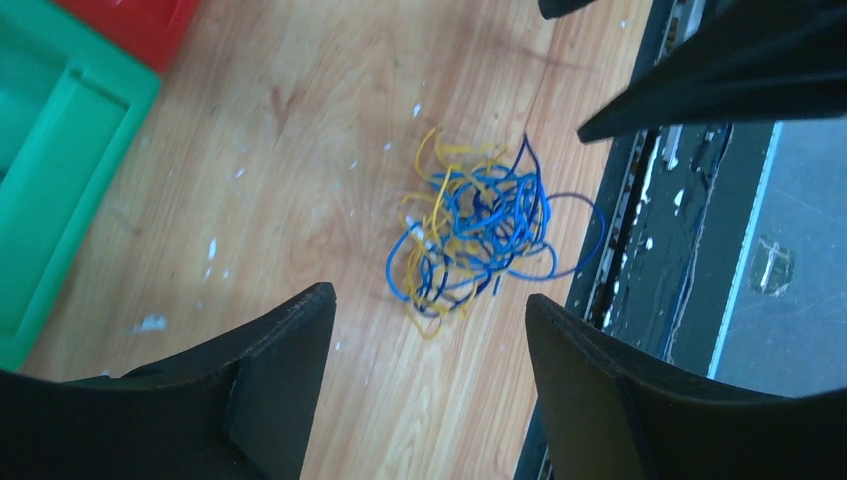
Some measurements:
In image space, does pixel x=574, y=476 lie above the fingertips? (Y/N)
N.

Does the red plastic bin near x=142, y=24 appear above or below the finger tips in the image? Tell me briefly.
In the image, the red plastic bin near x=142, y=24 is above the finger tips.

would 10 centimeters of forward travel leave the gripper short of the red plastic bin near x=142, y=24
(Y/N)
N

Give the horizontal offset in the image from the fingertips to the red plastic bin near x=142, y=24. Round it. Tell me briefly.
From here, 10 centimeters left.

